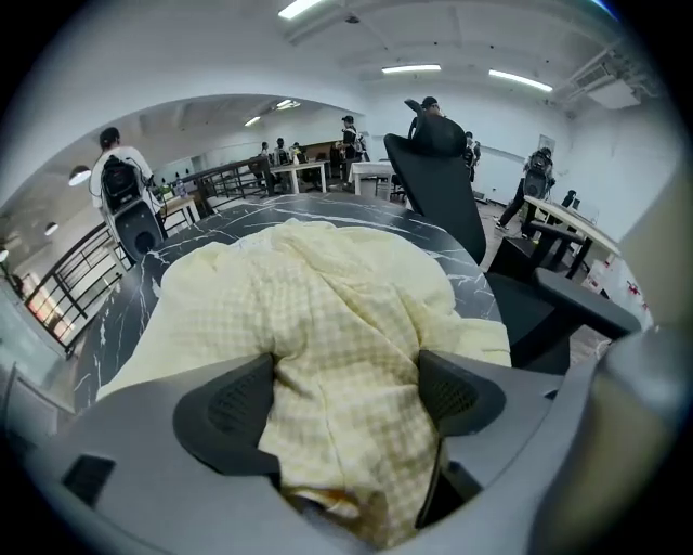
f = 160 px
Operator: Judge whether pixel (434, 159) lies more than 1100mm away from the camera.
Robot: nope
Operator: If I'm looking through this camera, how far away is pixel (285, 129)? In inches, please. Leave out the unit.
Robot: 196.5
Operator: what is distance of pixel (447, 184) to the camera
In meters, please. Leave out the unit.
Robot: 0.494
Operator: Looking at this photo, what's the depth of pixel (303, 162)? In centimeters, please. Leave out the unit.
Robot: 368.8
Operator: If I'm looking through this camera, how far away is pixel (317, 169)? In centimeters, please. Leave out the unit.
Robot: 387.1
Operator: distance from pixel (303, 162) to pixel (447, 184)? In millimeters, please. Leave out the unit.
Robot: 4380
